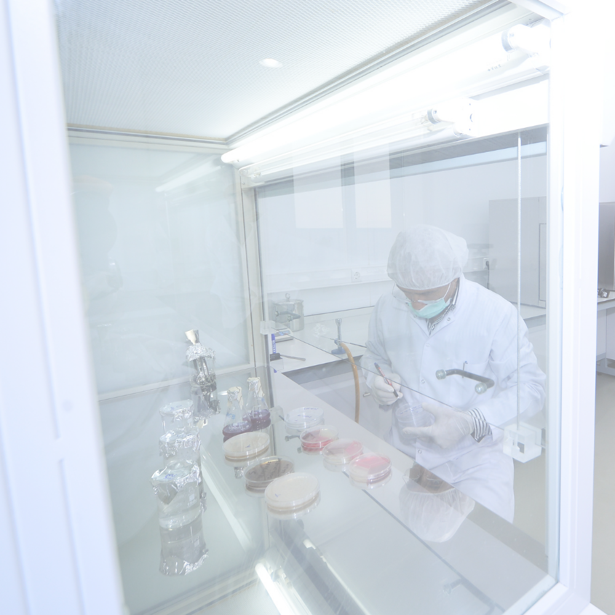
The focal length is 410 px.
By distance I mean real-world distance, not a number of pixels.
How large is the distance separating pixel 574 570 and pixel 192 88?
1.22 metres

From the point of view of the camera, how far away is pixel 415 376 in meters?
1.28

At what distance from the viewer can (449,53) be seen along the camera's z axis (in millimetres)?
757

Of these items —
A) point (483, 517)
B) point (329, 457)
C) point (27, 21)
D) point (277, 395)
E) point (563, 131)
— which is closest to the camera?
point (27, 21)

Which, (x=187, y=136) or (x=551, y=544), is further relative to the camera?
(x=187, y=136)

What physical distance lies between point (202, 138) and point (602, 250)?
2.89m

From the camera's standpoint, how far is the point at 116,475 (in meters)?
0.50

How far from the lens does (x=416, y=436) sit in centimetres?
126

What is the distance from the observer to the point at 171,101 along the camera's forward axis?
893mm

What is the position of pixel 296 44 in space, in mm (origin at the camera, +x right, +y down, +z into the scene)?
(-22, -497, 768)

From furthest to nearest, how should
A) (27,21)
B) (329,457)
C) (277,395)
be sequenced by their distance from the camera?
(277,395)
(329,457)
(27,21)

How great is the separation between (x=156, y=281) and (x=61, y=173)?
757mm

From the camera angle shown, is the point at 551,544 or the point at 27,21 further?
the point at 551,544

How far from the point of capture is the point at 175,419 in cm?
94

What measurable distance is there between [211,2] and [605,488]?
2.42 metres

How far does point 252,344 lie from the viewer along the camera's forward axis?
152 cm

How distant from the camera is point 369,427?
124 centimetres

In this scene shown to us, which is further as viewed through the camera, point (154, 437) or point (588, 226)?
point (154, 437)

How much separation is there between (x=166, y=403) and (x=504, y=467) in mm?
842

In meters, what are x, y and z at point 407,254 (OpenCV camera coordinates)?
(0.28, -0.15, 1.14)

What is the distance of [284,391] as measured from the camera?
143 cm

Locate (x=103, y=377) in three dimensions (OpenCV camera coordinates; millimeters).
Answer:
(-268, 92, 533)

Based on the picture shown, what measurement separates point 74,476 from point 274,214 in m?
1.22
